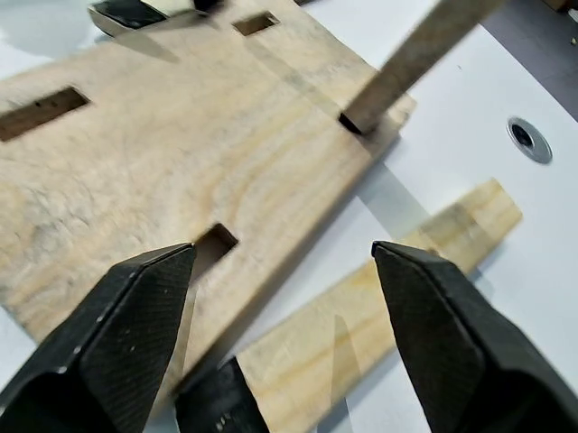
depth to pixel (422, 389):
7.0 centimetres
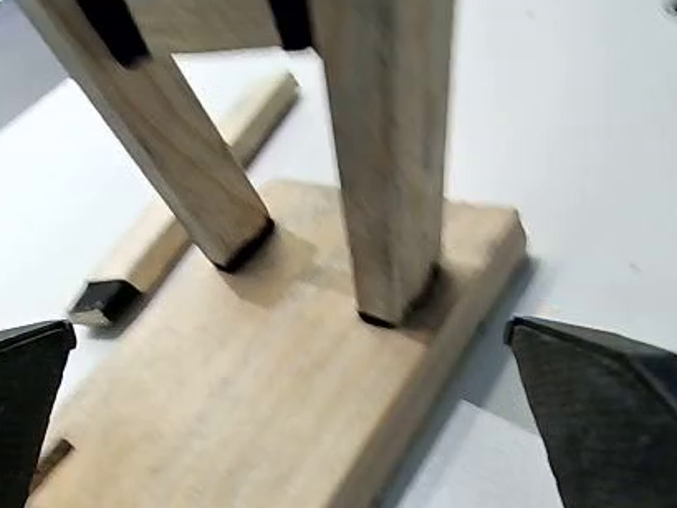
depth to pixel (10, 356):
7.4 centimetres
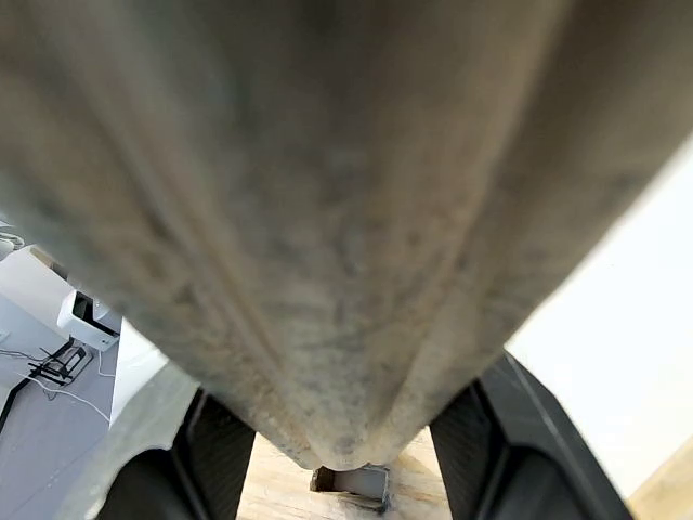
depth to pixel (285, 37):
3.0 centimetres
